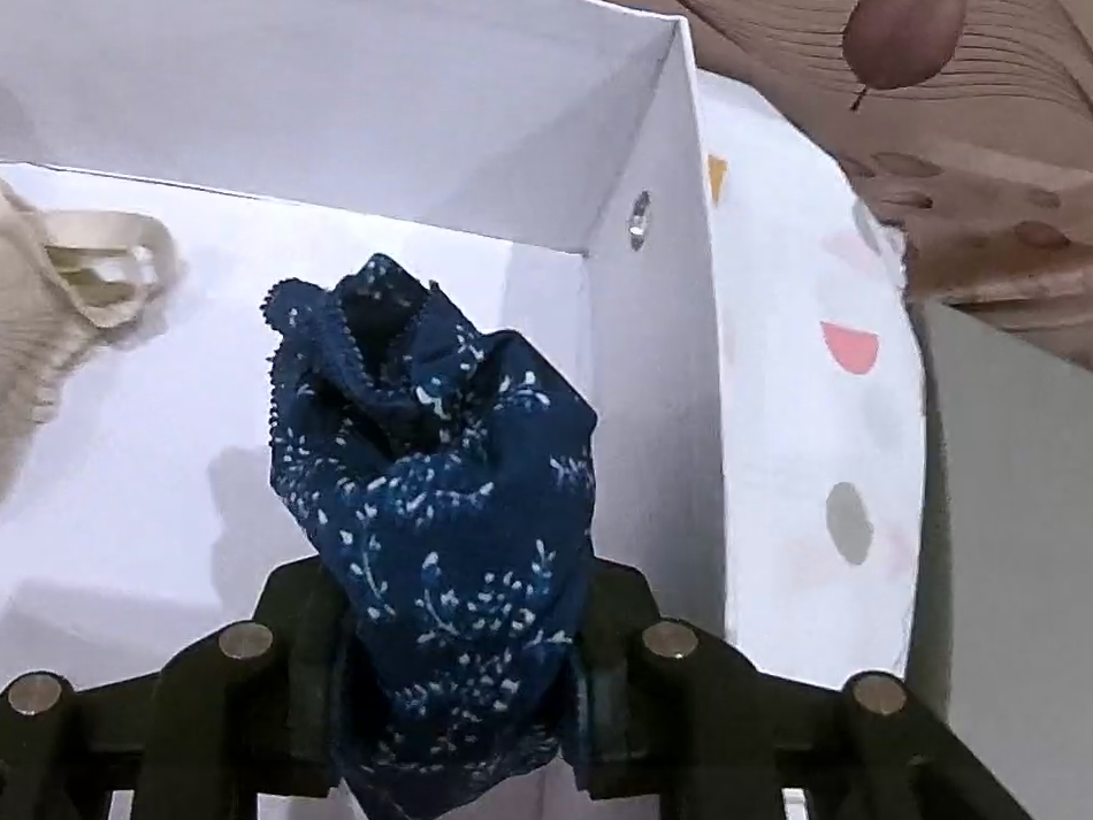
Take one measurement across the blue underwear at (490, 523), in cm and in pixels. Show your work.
Real size: about 3.7 cm
Edge pixels: (320, 560), (594, 502)
Size in the image = sqrt((594 - 320)^2 + (560 - 502)^2) = 280 px
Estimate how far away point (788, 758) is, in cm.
6.6
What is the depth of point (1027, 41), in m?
0.248
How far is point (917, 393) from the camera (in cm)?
28.5
